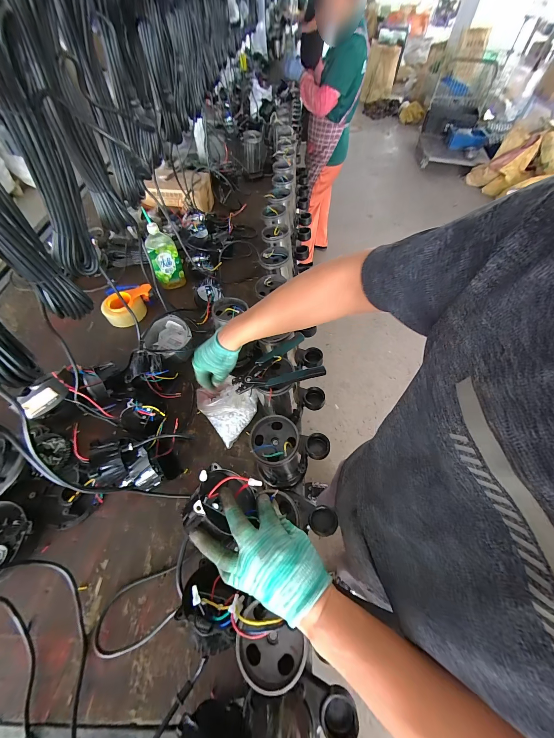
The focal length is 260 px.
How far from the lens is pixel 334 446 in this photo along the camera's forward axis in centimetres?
145.5

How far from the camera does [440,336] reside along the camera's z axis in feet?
0.910

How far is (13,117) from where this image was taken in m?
0.338

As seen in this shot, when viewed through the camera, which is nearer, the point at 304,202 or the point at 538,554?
the point at 538,554

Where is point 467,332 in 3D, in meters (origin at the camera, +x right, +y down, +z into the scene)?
(0.179, -0.035, 0.246)

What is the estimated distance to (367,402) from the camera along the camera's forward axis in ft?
5.262

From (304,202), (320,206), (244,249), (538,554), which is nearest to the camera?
(538,554)

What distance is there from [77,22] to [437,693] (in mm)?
1011

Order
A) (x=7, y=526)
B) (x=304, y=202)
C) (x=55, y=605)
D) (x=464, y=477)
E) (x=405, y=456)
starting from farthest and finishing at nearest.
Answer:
(x=304, y=202), (x=7, y=526), (x=55, y=605), (x=405, y=456), (x=464, y=477)

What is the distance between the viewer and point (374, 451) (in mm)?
419

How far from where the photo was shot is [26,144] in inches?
14.30

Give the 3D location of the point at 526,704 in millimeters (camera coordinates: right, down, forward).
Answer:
(171, 230, 180)

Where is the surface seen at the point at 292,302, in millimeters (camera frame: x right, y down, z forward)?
(25, -106, 421)

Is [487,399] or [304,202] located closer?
[487,399]

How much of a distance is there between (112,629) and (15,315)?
3.024ft

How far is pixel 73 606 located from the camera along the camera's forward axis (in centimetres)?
48.8

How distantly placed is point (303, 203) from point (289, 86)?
0.919 meters

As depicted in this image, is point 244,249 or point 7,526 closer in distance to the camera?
point 7,526

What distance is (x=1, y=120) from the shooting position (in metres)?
0.351

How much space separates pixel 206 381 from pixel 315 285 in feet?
0.984

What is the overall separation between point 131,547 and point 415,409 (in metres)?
0.606

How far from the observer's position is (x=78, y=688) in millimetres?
434

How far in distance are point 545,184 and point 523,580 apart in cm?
29.2
